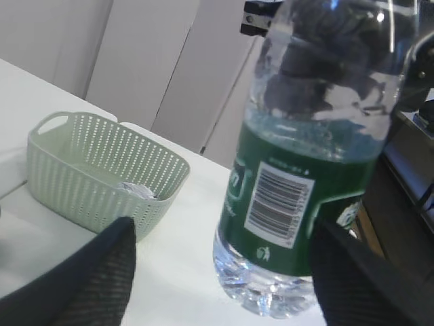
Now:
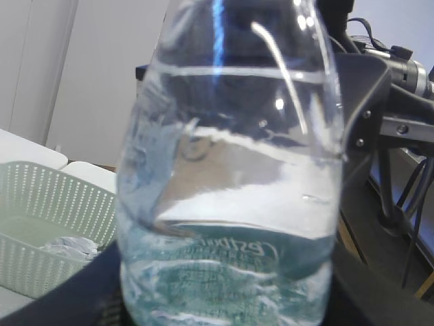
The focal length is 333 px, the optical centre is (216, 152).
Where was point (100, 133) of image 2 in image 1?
[133, 105]
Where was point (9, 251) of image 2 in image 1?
[83, 187]
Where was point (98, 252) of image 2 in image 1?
[155, 198]
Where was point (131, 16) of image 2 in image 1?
out of view
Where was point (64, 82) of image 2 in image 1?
[102, 52]
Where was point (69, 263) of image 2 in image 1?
[137, 201]
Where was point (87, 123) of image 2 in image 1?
[121, 94]
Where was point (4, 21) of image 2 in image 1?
out of view
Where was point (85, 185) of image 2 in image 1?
[143, 139]
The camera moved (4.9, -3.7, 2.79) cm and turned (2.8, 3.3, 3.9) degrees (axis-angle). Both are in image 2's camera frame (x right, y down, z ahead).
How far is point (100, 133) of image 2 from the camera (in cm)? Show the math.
In image 1: (133, 105)
Lens distortion: small
Corrected for the turn = (133, 105) rotated by (-2.8, -3.3, -3.9) degrees = (110, 127)
Parallax in x = 110 - 100 = 10 px
Pixels from centre = 110 - 216 = -106 px
Depth = (focal length × move right - pixels from centre × move ahead) / parallax = (333 × 4.9 - (-106) × 2.79) / 10 = (1631.7 - (-295.74)) / 10 = 1927.44 / 10 = 192.7 cm
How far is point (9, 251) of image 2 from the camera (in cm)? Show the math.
In image 1: (83, 187)
Lens distortion: small
Corrected for the turn = (83, 187) rotated by (-2.8, -3.3, -3.9) degrees = (63, 215)
Parallax in x = 63 - 9 = 54 px
Pixels from centre = 63 - 216 = -153 px
Depth = (focal length × move right - pixels from centre × move ahead) / parallax = (333 × 4.9 - (-153) × 2.79) / 54 = (1631.7 - (-426.87)) / 54 = 2058.57 / 54 = 38.1 cm
